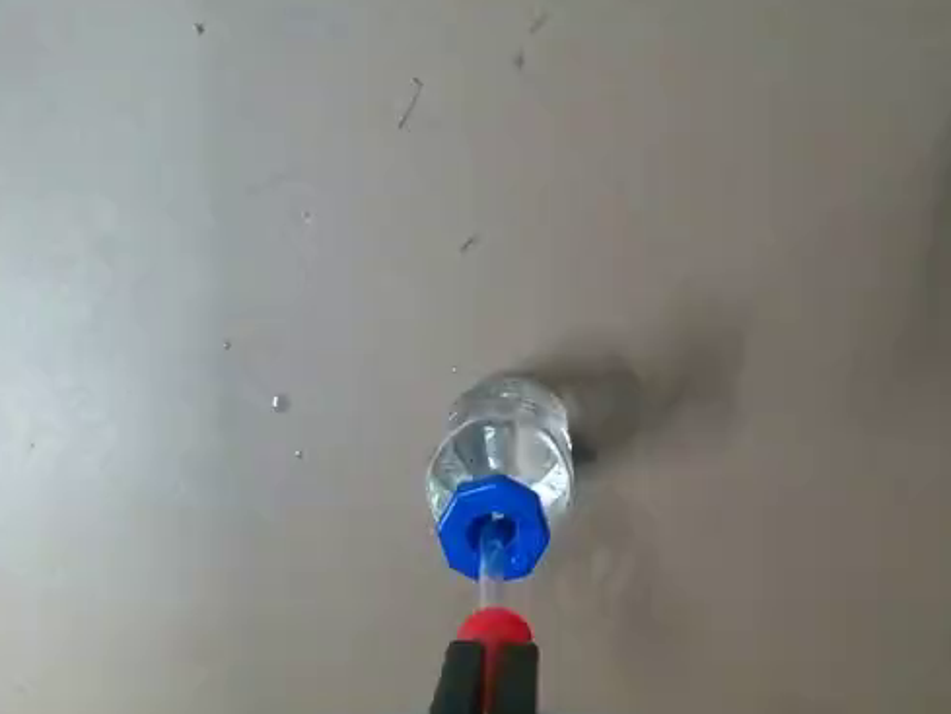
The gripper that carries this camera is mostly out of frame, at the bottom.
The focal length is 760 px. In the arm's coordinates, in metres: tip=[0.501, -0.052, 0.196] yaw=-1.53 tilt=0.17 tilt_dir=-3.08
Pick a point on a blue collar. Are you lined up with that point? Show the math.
Blue collar: pixel (494, 520)
Spot straight below the gripper: (510, 507)
Offset right in the picture ≈ -0.006 m
Offset up in the picture ≈ -0.006 m
Picture right, in the arm's axes = (cos(yaw), sin(yaw)) = (cos(-1.53), sin(-1.53)) = (0.041, -0.999)
Picture up, in the arm's axes = (-sin(yaw), cos(yaw)) = (0.999, 0.041)
Move = offset right × picture right + offset up × picture up = -0.006 × (0.041, -0.999) + (-0.006) × (0.999, 0.041) = (-0.006, 0.006) m
New position = tip + move = (0.501, -0.052) + (-0.006, 0.006) = (0.495, -0.046) m
Length of the move = √((-0.006)² + 0.006²) = 0.008 m
Lined up (within 0.02 m)? 0.008 < 0.02, so yes
